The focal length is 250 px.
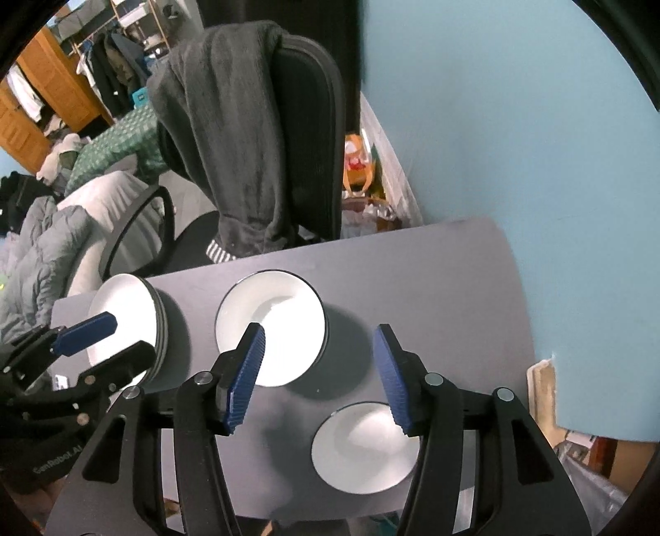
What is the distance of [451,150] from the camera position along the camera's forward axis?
0.39m

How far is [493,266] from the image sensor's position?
29.1 cm

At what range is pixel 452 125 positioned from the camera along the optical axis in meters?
0.35

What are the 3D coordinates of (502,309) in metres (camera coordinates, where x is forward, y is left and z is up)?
(0.272, -0.243, -0.056)

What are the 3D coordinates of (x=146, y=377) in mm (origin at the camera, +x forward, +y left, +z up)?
(251, 224, -143)

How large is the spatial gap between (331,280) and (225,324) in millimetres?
138

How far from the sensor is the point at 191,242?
60.3cm

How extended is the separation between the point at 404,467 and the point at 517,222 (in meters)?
0.33

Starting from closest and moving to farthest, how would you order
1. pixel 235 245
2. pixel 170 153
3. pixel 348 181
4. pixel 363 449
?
pixel 363 449, pixel 170 153, pixel 235 245, pixel 348 181

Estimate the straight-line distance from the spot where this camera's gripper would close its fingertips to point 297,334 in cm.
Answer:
14.7

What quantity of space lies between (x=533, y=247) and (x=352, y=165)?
0.71m

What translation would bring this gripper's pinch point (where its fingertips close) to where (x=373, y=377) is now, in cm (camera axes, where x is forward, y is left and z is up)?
(14.2, -6.1, -9.1)

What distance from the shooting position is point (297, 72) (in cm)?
23.9

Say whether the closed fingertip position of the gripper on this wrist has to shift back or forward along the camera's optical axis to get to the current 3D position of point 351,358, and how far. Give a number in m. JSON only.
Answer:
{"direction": "forward", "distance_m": 0.152}

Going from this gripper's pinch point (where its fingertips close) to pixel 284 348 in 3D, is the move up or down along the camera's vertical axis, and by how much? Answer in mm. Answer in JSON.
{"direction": "down", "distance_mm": 52}

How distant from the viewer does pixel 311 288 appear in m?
0.23

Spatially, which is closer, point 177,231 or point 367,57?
point 367,57

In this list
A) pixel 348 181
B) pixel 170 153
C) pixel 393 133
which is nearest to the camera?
pixel 170 153

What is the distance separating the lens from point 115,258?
822 millimetres

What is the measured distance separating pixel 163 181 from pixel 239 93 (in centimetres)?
137.7

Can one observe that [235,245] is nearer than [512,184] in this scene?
No

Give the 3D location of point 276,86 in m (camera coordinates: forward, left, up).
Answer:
(0.272, 0.057, 0.240)

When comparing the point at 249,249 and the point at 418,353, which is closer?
the point at 418,353

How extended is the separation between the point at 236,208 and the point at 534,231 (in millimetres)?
539

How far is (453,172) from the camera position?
41.1 cm

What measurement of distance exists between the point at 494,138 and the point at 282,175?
330 millimetres

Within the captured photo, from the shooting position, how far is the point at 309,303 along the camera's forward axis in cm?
26.1
